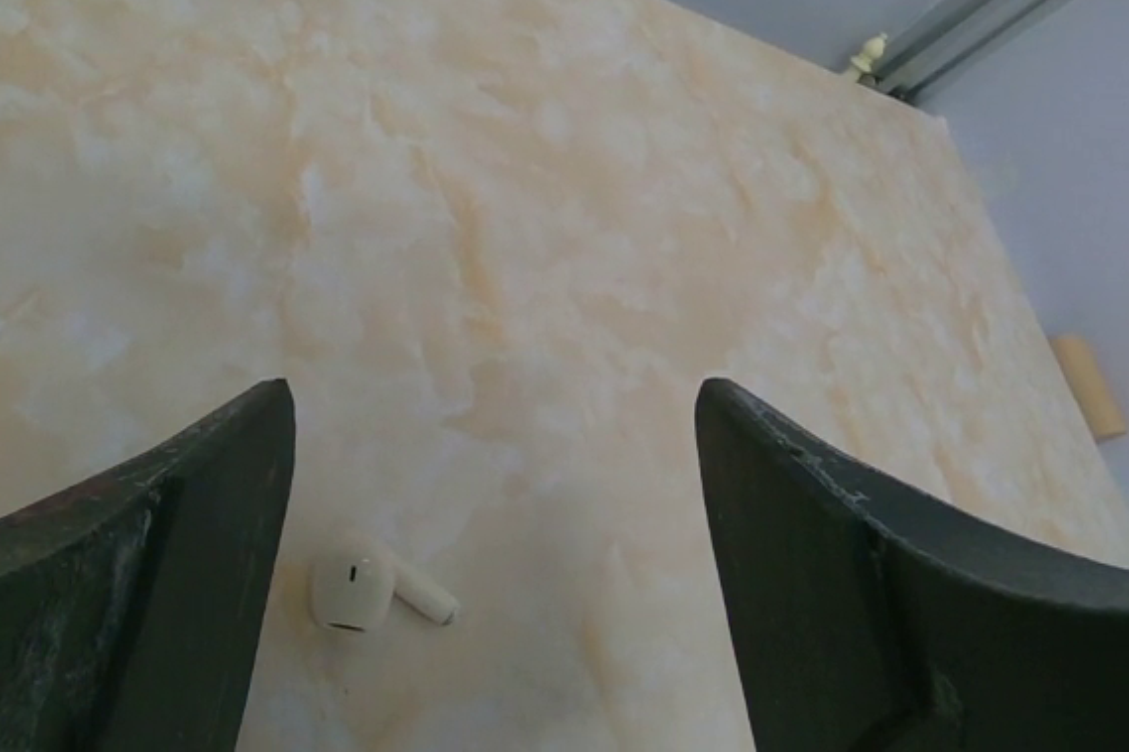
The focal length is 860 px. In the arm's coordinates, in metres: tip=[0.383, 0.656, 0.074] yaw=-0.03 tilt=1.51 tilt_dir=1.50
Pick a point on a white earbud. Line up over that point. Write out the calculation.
White earbud: at (362, 574)
Going straight down, the gripper lands at: (372, 487)
Error right in the picture ≈ -0.001 m
Error up in the picture ≈ -0.019 m
Picture right, in the arm's axes = (cos(yaw), sin(yaw)) = (cos(-0.03), sin(-0.03)) = (1.000, -0.030)
Picture up, in the arm's axes = (-sin(yaw), cos(yaw)) = (0.030, 1.000)
Move = error right × picture right + error up × picture up = -0.001 × (1.000, -0.030) + (-0.019) × (0.030, 1.000) = (-0.002, -0.019) m
Goal = tip + move = (0.383, 0.656) + (-0.002, -0.019) = (0.381, 0.637) m
Length of the move = √((-0.002)² + (-0.019)²) = 0.019 m
Already lined up (within 0.02 m)? 0.019 < 0.02, so yes
